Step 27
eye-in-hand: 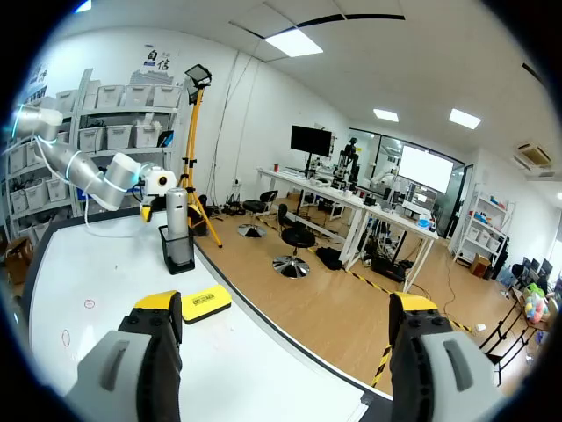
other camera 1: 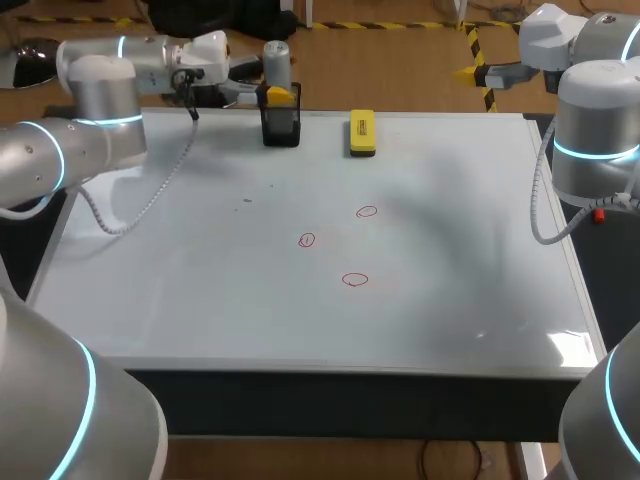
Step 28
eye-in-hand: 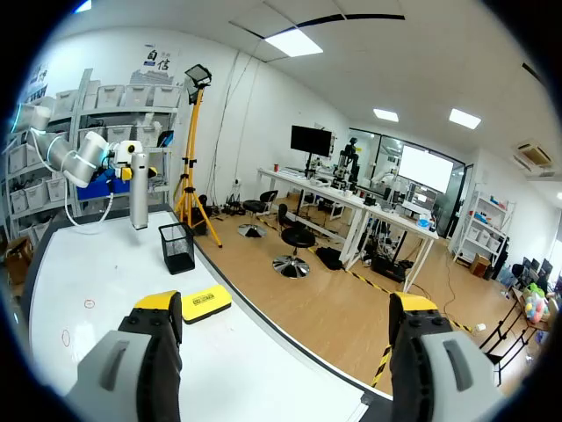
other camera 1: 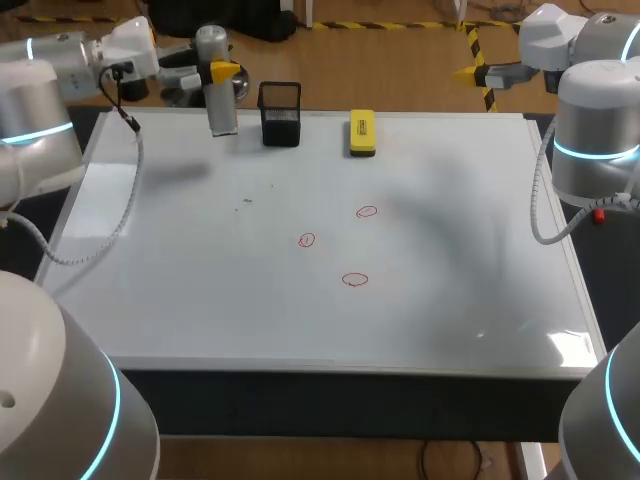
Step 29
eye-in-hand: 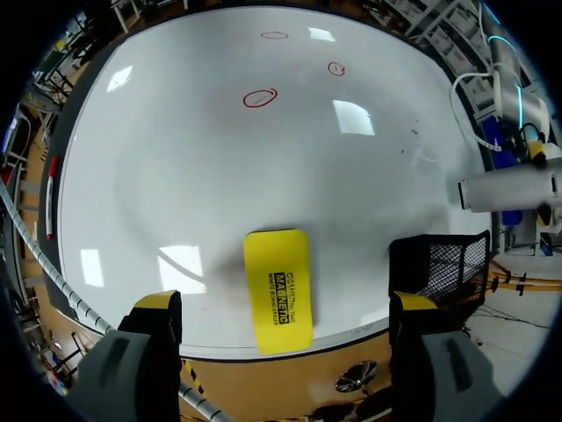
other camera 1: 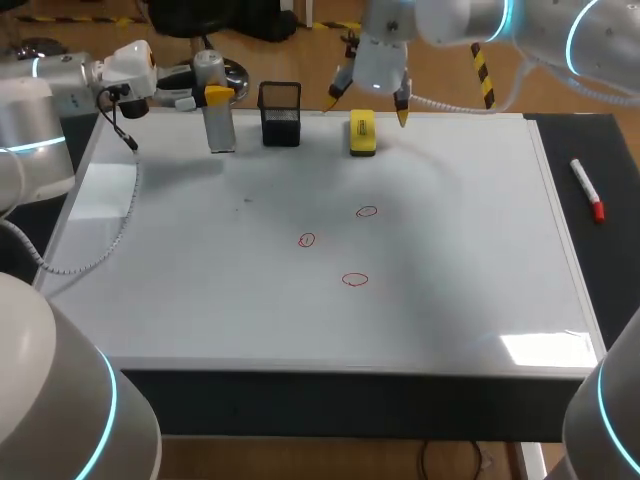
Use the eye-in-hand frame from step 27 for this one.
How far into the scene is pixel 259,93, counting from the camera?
About 2.64 meters.

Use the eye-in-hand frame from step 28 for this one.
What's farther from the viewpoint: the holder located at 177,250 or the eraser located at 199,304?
The holder is further away.

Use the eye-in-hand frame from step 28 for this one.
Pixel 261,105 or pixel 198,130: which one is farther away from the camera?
I think pixel 261,105.

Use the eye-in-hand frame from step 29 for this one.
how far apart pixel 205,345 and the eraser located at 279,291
My estimate is 0.11 meters.

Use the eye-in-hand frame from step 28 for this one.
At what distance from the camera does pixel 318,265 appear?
Maybe 1.94 meters.

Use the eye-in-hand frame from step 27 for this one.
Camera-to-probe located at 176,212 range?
Roughly 0.35 meters.

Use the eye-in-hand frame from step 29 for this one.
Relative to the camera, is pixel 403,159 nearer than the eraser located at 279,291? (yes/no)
no

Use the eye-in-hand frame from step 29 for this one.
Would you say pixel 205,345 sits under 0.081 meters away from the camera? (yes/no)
no

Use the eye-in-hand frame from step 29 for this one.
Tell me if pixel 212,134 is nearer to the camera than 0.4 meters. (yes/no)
yes

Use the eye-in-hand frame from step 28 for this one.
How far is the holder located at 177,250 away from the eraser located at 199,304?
They're about 0.14 meters apart.

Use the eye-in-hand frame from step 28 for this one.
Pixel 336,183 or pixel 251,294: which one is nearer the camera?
Pixel 251,294, I think.

